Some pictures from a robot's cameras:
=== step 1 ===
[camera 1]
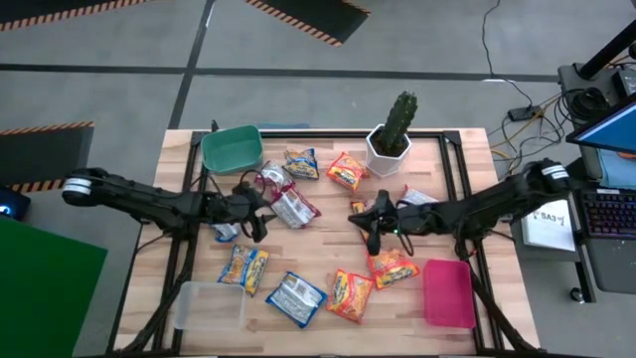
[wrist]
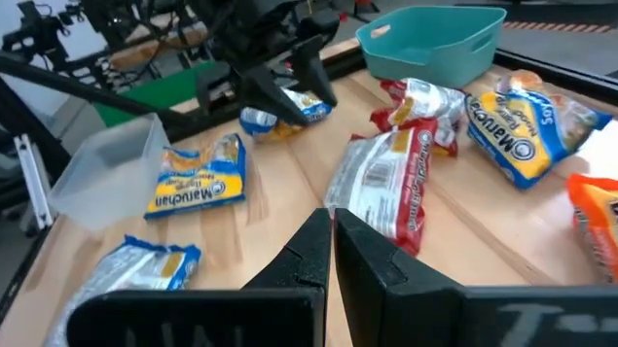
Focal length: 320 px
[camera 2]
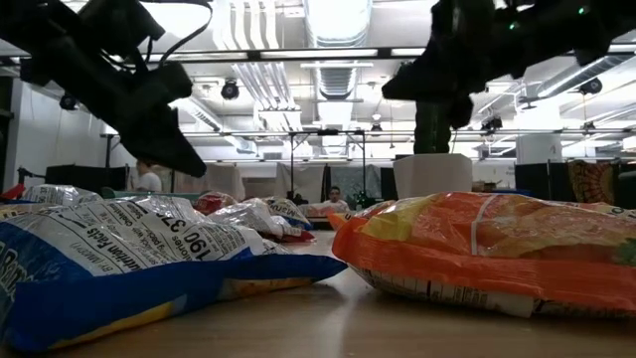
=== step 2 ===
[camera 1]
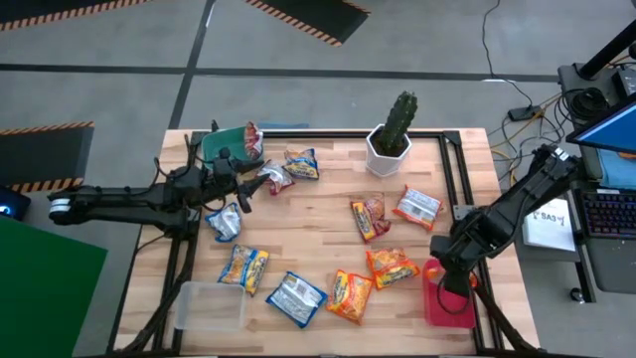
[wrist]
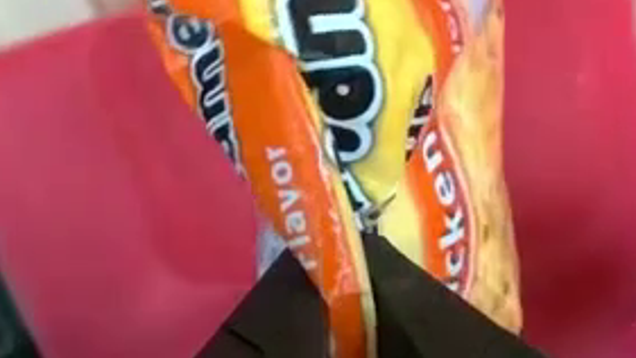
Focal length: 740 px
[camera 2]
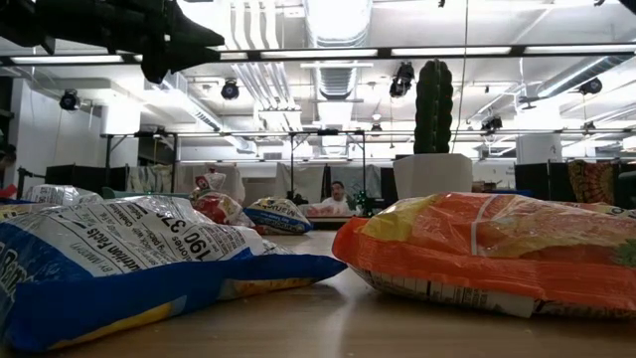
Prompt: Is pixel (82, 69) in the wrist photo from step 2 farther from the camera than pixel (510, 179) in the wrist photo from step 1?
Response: no

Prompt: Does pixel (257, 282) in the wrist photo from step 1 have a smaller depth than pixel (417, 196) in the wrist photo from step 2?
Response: yes

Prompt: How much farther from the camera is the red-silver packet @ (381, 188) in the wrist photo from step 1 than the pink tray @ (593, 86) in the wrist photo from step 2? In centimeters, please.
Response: 11.2 cm

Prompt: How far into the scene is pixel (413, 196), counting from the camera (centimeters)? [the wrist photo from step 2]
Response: approximately 10.3 cm

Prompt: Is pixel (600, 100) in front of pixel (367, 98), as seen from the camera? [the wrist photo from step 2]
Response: no

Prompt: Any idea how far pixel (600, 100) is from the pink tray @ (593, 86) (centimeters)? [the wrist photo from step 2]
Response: approximately 0.4 cm

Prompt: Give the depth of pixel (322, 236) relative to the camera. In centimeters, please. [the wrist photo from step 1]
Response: approximately 8.2 cm

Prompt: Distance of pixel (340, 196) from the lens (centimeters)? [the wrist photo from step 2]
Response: approximately 8.8 cm

